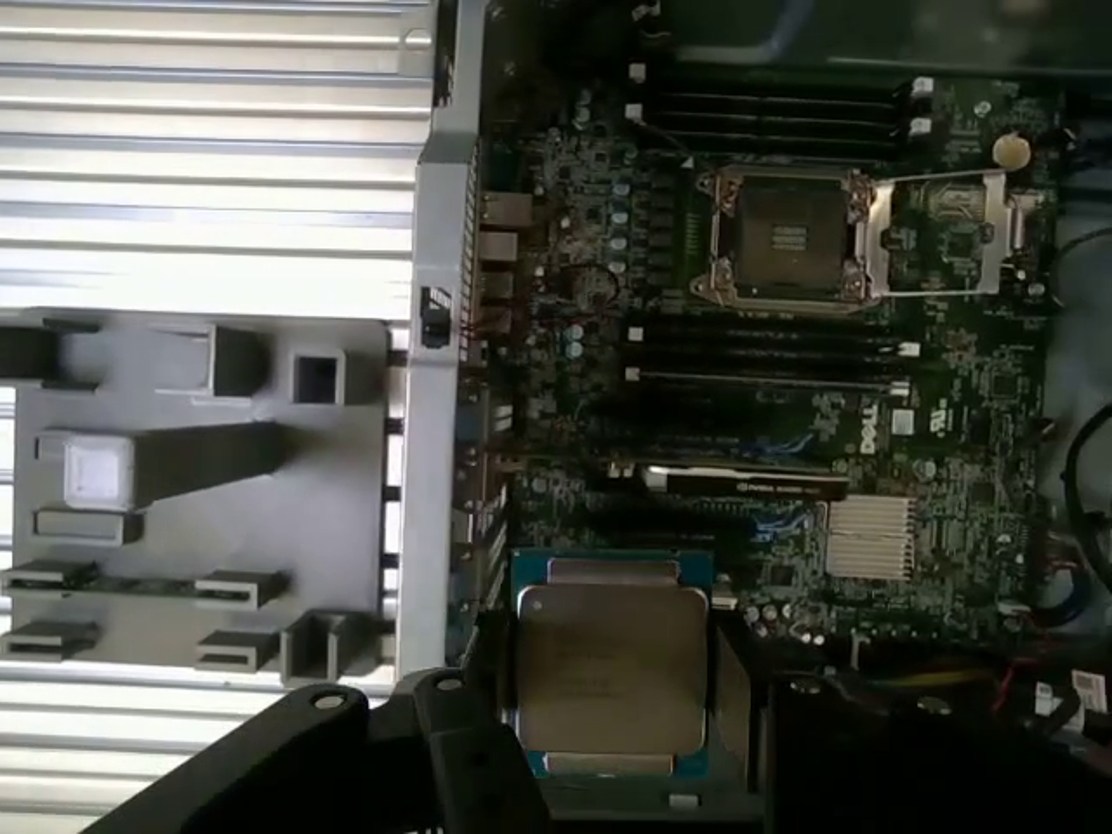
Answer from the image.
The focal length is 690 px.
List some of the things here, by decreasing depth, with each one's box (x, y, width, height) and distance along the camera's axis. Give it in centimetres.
- green computer motherboard: [485, 78, 575, 565], 37.0 cm
- silver heatsink: [825, 495, 91, 85], 36.7 cm

